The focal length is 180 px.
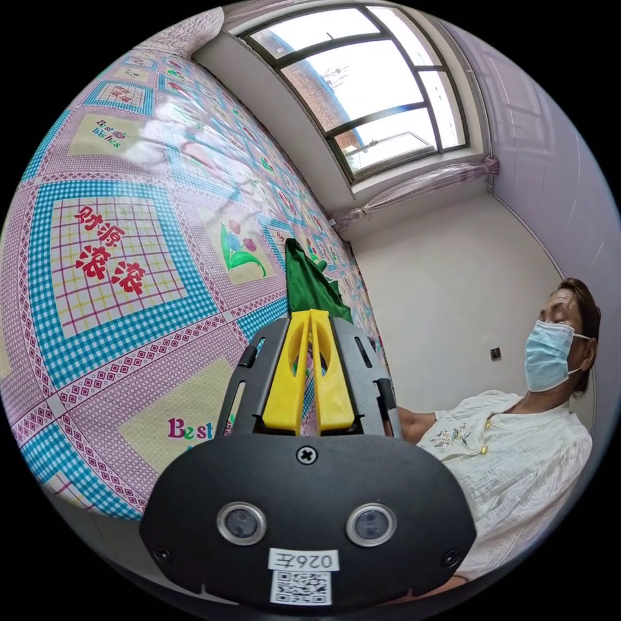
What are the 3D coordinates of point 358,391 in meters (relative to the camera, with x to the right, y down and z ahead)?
(0.019, 0.032, 0.073)

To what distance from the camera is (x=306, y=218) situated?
39.14 inches

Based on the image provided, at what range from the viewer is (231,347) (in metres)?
0.259

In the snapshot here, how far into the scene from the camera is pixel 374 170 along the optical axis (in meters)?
1.652

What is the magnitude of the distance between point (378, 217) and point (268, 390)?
2.320 meters

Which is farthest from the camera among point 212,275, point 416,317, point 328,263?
point 416,317

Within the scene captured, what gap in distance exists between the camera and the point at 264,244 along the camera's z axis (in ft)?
1.534

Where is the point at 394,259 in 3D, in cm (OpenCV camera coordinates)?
(92.3, -64.4, 189.0)

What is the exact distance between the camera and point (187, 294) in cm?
21.9

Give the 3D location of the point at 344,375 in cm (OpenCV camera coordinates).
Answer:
(1.5, 2.7, 8.0)

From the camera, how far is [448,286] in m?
1.513

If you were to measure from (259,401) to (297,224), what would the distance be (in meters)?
0.872

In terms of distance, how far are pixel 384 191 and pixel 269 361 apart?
2.289m

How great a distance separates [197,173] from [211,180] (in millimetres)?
46

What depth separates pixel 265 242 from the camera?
47.6cm

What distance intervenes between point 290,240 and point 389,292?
4.963 feet

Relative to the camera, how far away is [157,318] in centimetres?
17.2

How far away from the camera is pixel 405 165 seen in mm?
1471

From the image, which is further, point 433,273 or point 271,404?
point 433,273

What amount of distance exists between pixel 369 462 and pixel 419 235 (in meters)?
2.359

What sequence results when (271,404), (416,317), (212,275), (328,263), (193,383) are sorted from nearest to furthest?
1. (271,404)
2. (193,383)
3. (212,275)
4. (328,263)
5. (416,317)

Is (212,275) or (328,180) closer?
(212,275)

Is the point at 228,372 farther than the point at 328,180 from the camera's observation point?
No
